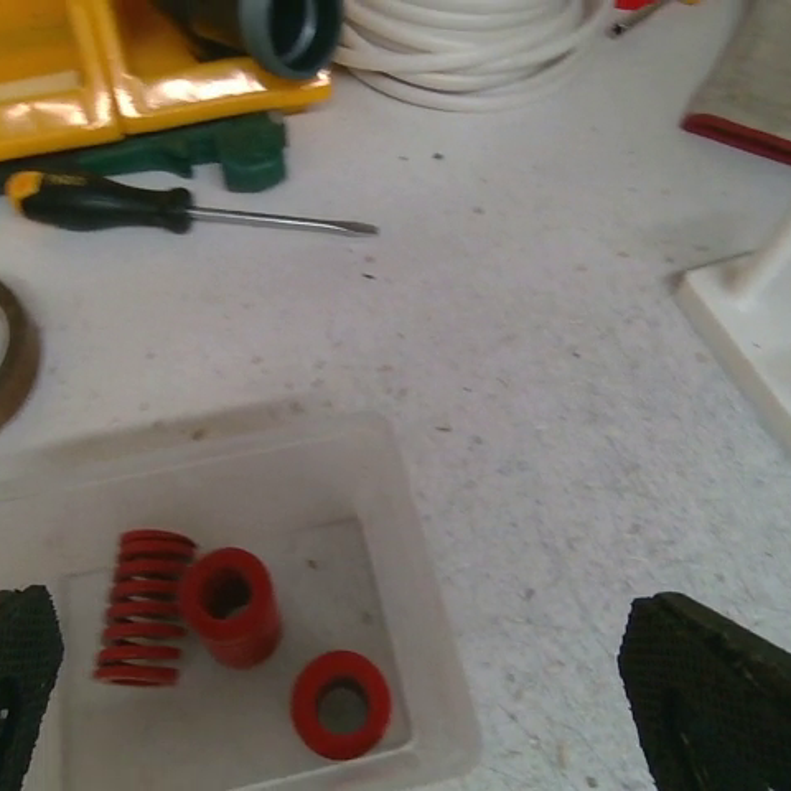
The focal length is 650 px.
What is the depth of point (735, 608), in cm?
24.7
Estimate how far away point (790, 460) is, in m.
0.278
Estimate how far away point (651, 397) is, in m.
0.294
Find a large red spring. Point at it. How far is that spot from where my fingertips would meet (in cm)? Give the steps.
Where the fingertips would meet: pixel (346, 629), depth ~ 9.5 cm
Large red spring: pixel (142, 618), depth ~ 22.6 cm
Ahead = object depth - fingertip depth = 22.6 - 9.5 = 13.1 cm
Right of the fingertips ~ -7.1 cm
Down from the fingertips ~ 4.3 cm
Total distance = sqrt(ahead**2 + right**2 + down**2) = sqrt(13.1**2 + (-7.1)**2 + 4.3**2) = 15.5 cm
